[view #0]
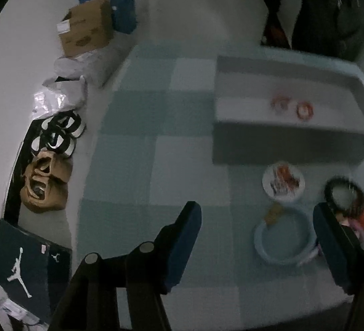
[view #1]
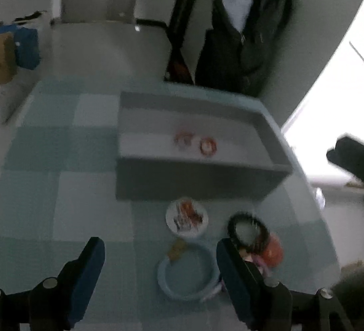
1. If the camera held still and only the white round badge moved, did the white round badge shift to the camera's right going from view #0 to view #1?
no
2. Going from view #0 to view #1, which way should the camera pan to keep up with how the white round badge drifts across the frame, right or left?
left
